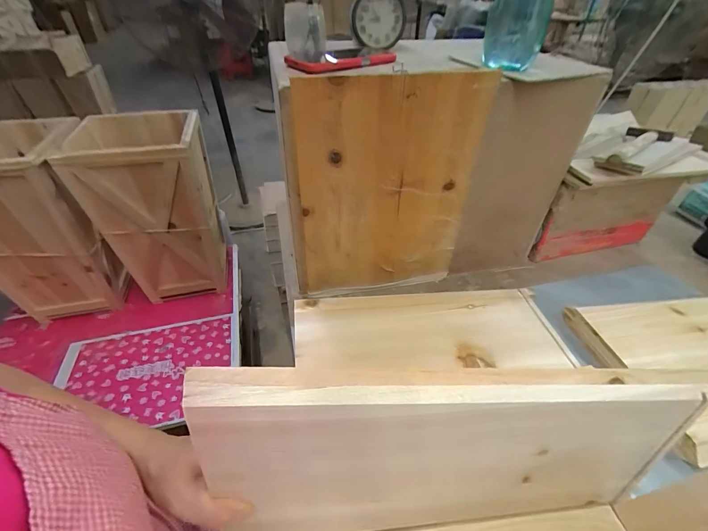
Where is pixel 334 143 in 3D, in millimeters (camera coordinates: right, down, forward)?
(-26, -167, 449)

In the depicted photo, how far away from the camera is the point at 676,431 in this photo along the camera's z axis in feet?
0.989

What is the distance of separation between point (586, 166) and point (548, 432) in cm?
53.3

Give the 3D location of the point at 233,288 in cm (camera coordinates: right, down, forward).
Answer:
(-35.8, 7.0, 98.1)

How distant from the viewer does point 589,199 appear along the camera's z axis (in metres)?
0.629

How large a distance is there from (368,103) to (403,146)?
0.088 metres

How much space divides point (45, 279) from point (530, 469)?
1.051 m

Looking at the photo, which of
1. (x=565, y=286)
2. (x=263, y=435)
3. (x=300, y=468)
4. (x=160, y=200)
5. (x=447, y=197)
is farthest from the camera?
(x=160, y=200)

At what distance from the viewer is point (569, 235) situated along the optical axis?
69.9 cm

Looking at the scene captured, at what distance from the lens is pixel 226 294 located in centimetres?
96.4

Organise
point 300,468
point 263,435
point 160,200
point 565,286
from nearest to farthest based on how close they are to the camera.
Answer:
point 263,435, point 300,468, point 565,286, point 160,200

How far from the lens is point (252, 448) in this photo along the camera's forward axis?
0.253 m

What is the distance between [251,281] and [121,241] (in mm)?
781

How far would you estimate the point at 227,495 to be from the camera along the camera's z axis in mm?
281

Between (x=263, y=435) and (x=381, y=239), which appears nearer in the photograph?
(x=263, y=435)

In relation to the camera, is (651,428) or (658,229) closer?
(651,428)

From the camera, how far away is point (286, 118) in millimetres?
430

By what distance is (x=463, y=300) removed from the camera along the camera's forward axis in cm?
60.0

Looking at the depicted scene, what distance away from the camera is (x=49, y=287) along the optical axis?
0.819 meters

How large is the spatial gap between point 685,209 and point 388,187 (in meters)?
0.869

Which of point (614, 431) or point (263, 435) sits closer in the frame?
point (263, 435)

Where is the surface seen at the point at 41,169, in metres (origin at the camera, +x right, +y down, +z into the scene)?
(-0.598, -0.184, 0.632)

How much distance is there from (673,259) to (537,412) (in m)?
0.764
